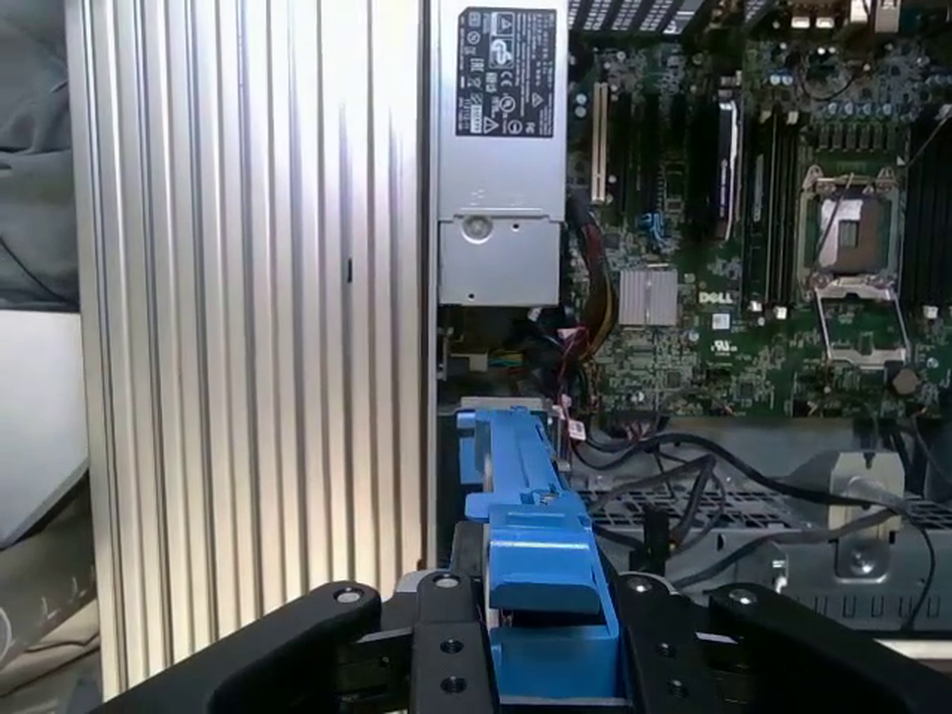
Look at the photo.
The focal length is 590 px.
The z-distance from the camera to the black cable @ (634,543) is 15.4 inches.
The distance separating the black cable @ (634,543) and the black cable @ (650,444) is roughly 4.2 inches.
